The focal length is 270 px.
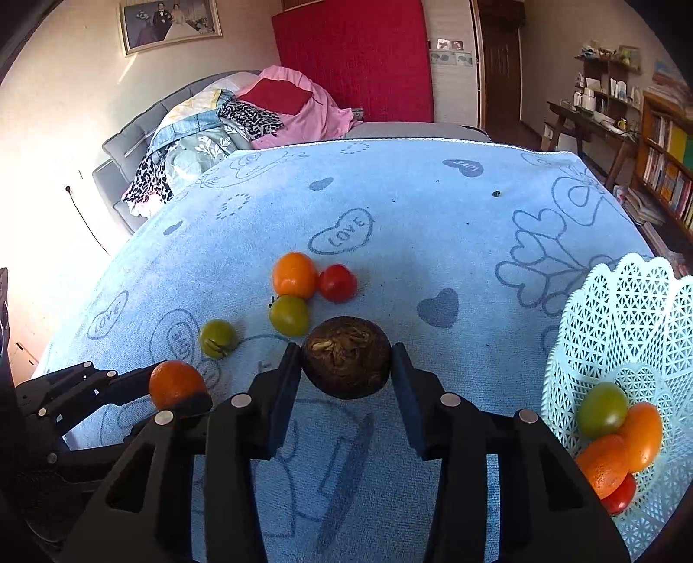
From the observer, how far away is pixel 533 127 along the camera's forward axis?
2917 mm

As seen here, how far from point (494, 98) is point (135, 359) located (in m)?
5.628

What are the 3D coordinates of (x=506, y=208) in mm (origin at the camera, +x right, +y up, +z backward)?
(187, 87, -255)

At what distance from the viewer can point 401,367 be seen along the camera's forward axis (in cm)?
10.1

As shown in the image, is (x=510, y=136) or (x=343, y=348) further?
(x=510, y=136)

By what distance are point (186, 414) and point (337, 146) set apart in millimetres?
509

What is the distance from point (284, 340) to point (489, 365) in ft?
0.466

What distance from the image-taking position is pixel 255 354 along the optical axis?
18.1 centimetres

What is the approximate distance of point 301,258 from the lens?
0.661 feet

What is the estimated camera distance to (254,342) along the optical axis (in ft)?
0.617

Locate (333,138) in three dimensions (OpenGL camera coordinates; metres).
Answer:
(-0.068, 0.990, -1.628)

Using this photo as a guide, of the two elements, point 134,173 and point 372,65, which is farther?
point 372,65

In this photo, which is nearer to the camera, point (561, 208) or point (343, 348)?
point (343, 348)

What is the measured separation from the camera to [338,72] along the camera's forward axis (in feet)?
7.627

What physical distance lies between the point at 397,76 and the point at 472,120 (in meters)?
1.059

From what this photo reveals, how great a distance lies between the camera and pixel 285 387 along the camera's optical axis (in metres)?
0.091

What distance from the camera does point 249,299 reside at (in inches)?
8.63

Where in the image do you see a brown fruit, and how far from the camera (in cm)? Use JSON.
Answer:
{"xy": [346, 362], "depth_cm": 10.7}
